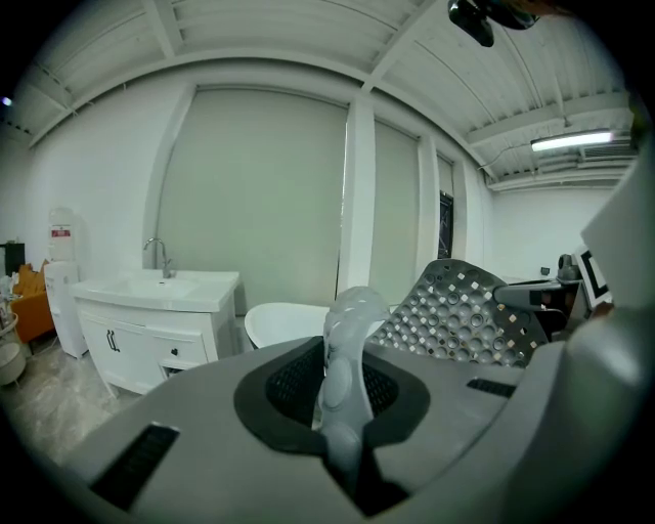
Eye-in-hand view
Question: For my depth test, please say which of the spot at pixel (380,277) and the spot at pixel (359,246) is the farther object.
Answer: spot at pixel (380,277)

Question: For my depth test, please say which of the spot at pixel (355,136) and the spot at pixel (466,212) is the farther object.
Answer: spot at pixel (466,212)

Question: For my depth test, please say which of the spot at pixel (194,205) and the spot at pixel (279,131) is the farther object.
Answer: spot at pixel (279,131)

